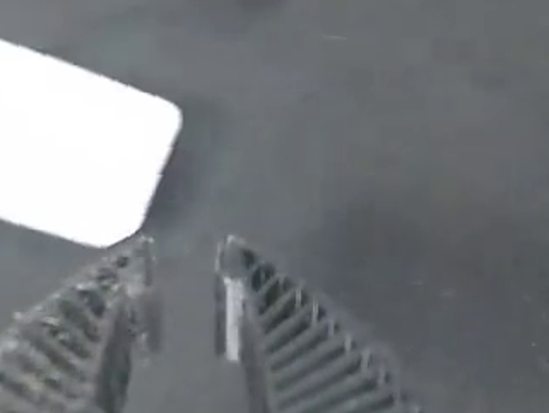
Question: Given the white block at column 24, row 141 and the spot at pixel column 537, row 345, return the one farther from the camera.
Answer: spot at pixel column 537, row 345

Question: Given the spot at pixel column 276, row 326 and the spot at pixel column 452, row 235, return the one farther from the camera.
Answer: spot at pixel column 452, row 235

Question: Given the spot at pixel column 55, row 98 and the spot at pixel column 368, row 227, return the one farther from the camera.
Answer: spot at pixel column 368, row 227

